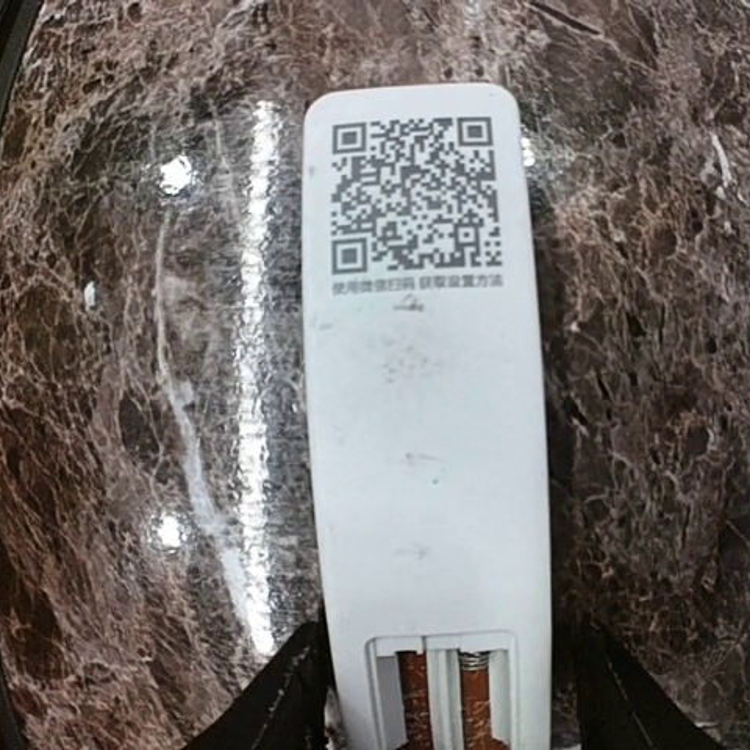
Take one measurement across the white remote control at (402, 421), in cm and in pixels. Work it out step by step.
Physical size: about 3.4 cm
Edge pixels: (310, 427), (544, 414)
Size in the image = sqrt((544 - 310)^2 + (427 - 414)^2) = 234 px
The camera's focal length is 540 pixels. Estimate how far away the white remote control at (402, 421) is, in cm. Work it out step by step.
Depth = focal length * physical size / size in the image = 540 * 3.4 / 234 = 7.8 cm
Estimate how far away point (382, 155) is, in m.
0.077
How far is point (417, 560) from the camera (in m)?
0.076
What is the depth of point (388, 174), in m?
0.077
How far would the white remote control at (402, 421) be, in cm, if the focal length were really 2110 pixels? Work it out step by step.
Depth = focal length * physical size / size in the image = 2110 * 3.4 / 234 = 30.7 cm
